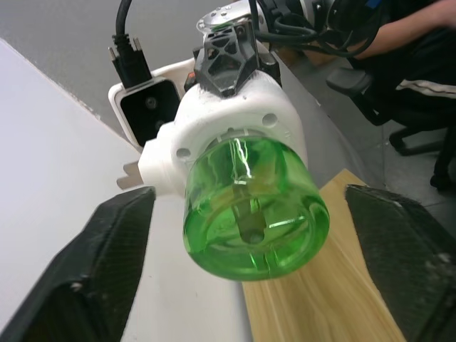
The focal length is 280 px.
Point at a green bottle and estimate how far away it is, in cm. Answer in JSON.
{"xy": [257, 217], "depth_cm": 9.2}
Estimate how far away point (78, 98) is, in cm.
65.5
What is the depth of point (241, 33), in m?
0.147
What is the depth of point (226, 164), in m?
0.097
